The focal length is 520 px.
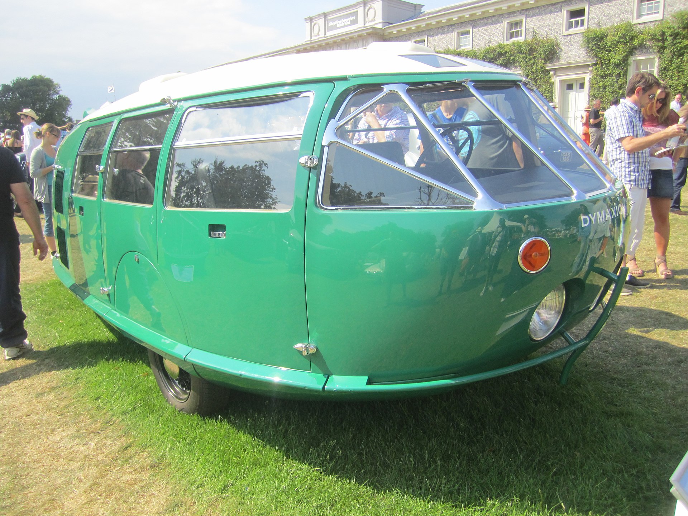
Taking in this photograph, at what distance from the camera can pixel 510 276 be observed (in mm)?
2260

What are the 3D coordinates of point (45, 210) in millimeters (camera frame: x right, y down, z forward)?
(-4693, -752, 8117)

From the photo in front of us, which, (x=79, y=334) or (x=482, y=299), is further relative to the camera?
(x=79, y=334)

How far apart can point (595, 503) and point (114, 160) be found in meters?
3.72

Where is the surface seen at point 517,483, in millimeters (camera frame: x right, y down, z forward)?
(874, 1133, 2600)

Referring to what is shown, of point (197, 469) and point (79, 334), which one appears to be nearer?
point (197, 469)

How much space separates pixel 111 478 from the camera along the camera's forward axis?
2.98 metres

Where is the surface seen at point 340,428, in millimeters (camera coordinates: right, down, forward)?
(-21, 1051, 3180)

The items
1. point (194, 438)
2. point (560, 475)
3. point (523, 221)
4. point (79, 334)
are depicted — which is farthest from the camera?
point (79, 334)

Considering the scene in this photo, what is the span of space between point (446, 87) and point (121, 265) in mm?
2464

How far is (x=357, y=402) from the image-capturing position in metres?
3.37

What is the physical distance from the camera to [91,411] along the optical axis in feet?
12.2

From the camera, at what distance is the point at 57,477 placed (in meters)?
3.04

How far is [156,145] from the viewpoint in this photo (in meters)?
3.28

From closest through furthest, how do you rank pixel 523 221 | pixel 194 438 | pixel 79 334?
pixel 523 221
pixel 194 438
pixel 79 334

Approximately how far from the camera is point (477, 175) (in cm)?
254

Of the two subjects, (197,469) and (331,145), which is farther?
(197,469)

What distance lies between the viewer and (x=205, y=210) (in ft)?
9.27

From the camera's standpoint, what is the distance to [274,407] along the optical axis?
137 inches

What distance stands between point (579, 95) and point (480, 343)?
28.7 metres

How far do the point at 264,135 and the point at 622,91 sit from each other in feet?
89.6

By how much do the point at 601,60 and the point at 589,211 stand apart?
90.0 feet

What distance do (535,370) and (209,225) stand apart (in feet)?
8.29
